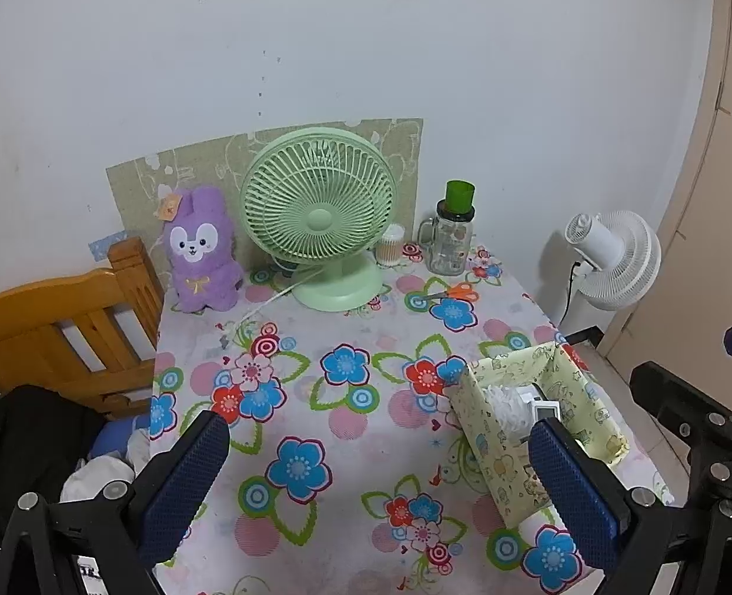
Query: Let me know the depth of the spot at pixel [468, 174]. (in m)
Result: roughly 0.745 metres
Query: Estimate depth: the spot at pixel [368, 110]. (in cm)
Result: roughly 59.4 centimetres
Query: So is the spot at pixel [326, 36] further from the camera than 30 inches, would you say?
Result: no
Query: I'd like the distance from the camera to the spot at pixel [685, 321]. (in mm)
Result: roughly 970 millimetres
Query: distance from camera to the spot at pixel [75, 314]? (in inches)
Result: roughly 23.2 inches
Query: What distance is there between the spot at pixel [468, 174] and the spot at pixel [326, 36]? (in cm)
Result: roughly 42.8 centimetres
